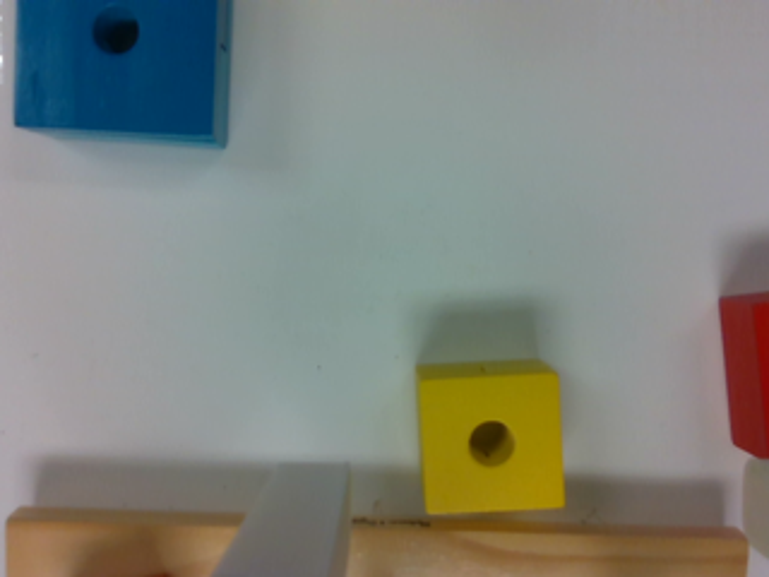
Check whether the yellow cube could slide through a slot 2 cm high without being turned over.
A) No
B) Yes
A
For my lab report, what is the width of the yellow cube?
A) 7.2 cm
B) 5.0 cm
B
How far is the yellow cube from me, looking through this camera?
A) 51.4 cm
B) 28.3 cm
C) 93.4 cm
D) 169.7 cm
B
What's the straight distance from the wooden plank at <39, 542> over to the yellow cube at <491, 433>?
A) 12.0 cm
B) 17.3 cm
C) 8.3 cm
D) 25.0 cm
B
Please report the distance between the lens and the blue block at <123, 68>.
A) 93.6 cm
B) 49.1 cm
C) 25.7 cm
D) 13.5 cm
C
